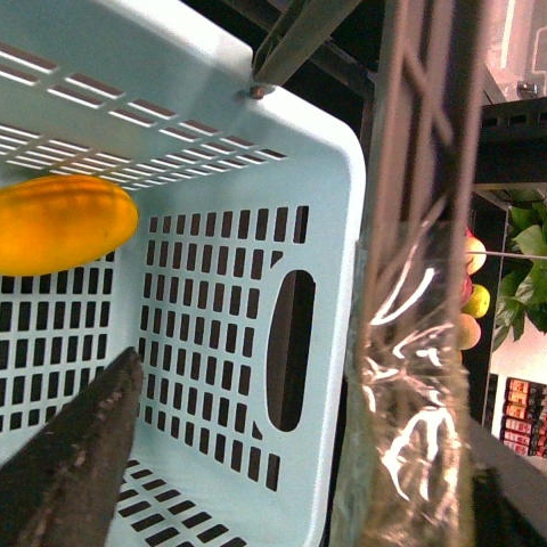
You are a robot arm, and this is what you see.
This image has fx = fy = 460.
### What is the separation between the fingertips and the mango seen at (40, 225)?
21.2 centimetres

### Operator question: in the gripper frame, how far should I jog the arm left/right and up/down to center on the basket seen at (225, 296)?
left by 0.1 centimetres and down by 11.1 centimetres

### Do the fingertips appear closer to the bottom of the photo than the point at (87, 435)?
no

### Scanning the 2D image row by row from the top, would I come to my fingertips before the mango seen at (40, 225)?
no

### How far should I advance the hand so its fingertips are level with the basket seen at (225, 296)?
20.3 centimetres

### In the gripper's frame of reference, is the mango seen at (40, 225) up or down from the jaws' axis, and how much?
down by 4.1 centimetres

